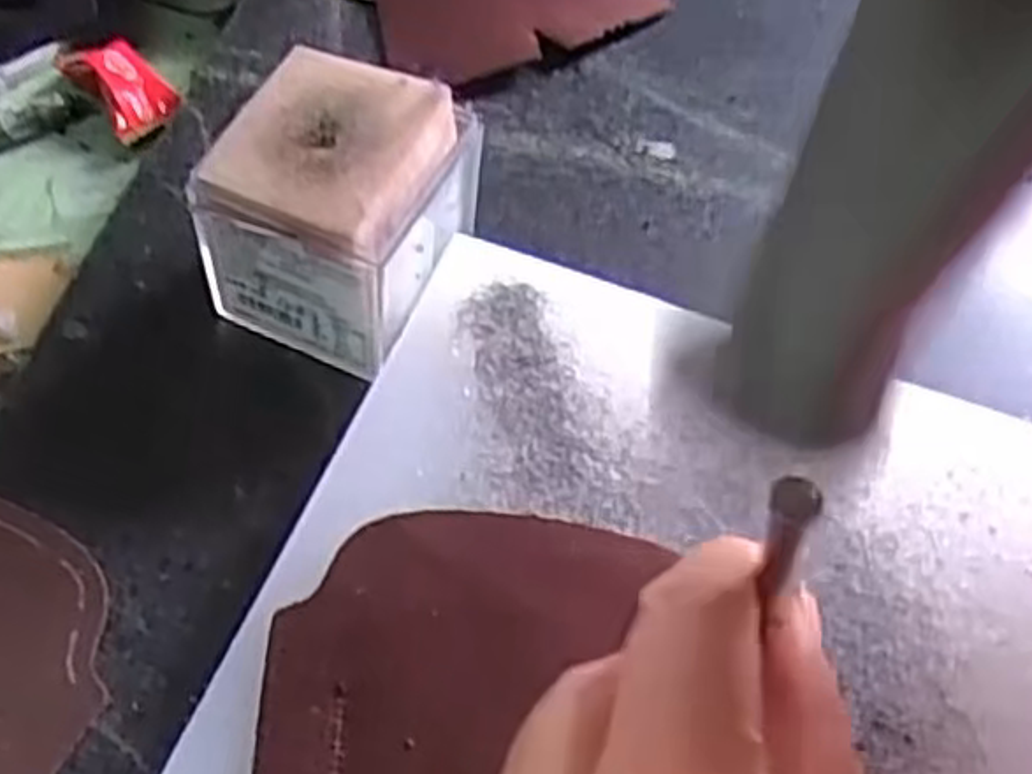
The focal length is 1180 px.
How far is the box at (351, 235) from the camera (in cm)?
31.3
